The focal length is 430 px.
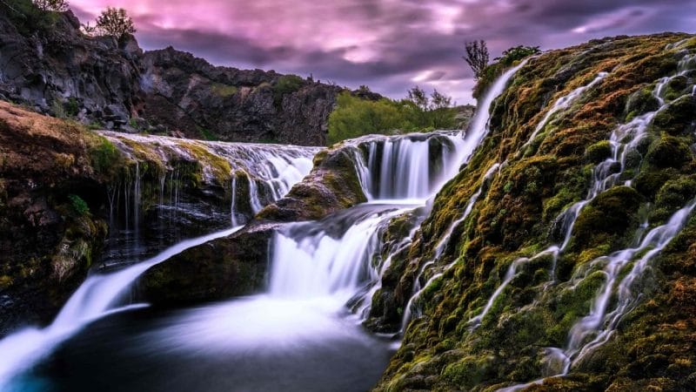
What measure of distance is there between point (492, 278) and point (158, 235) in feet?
33.4

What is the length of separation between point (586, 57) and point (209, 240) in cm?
927

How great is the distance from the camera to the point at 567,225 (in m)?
4.12

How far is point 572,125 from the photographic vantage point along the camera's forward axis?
5039 millimetres

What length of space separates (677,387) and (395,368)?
3036 mm

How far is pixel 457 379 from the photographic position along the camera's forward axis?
3.59m

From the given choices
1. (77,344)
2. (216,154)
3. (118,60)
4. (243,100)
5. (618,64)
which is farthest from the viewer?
(243,100)

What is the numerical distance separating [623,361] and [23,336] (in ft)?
31.4

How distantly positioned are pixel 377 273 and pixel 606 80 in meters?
5.59

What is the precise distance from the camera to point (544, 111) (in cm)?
609

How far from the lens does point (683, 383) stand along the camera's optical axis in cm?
236

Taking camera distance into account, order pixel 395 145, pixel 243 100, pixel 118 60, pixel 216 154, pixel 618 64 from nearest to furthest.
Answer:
pixel 618 64 → pixel 216 154 → pixel 395 145 → pixel 118 60 → pixel 243 100

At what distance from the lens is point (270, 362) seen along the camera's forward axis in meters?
6.52

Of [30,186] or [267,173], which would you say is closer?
[30,186]

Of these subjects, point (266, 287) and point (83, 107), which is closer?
point (266, 287)

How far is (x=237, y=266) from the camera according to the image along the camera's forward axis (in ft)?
36.2

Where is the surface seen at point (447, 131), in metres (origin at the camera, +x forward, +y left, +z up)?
(21.84, -5.09, 3.26)

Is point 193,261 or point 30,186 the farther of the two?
point 193,261

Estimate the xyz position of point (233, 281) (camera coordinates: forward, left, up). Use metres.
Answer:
(10.97, 2.93, -2.20)

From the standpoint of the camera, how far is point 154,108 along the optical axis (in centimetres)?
6875

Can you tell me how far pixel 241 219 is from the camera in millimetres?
14094

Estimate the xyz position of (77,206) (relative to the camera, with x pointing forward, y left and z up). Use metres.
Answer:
(9.25, 5.84, -0.24)

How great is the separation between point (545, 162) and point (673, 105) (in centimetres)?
125
